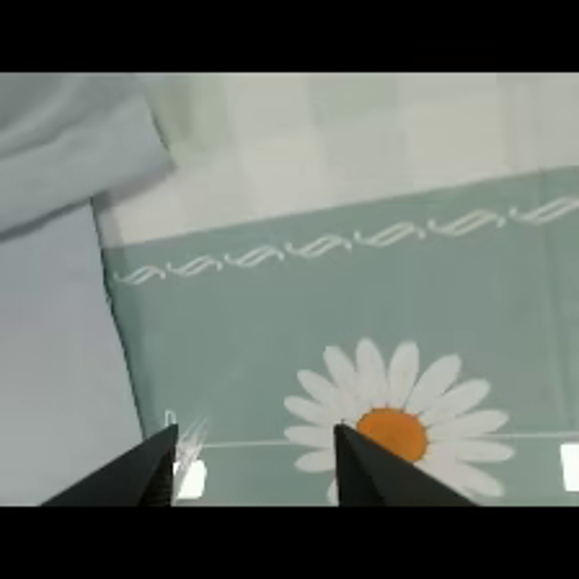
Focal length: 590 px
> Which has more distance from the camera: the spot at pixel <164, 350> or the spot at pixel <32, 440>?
the spot at pixel <32, 440>
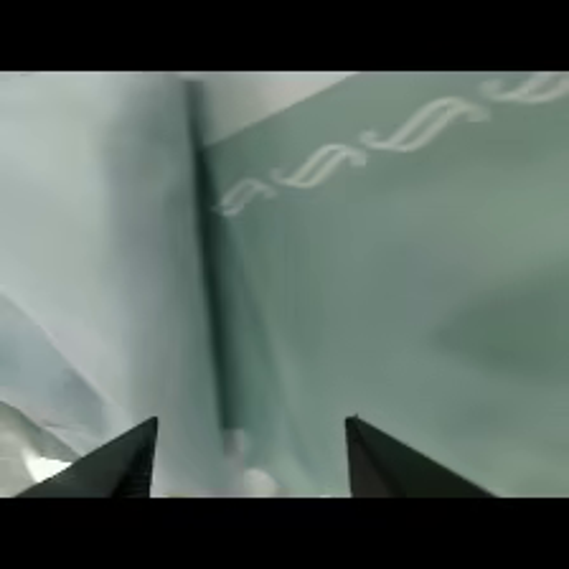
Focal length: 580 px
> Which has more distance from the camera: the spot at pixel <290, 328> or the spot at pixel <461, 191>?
the spot at pixel <290, 328>
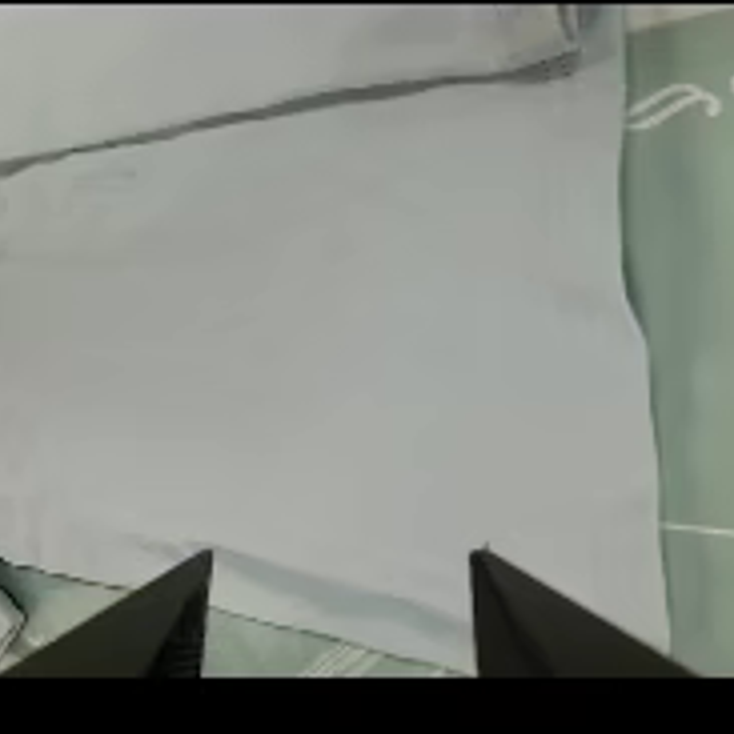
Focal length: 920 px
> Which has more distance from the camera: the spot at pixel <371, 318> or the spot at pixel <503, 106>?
the spot at pixel <371, 318>
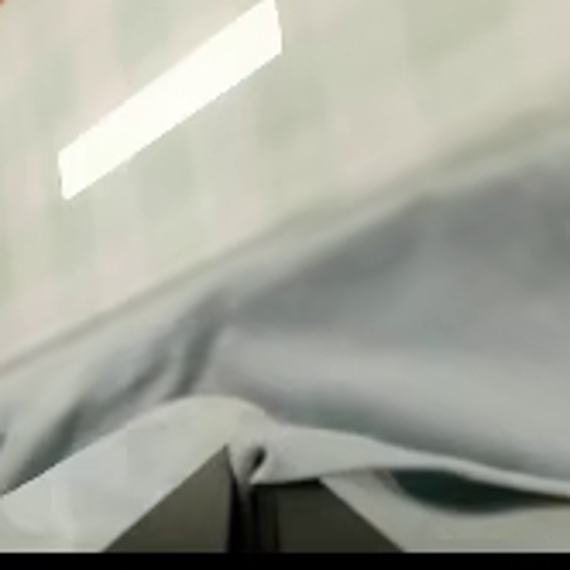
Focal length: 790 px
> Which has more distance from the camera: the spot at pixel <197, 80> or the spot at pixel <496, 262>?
the spot at pixel <197, 80>
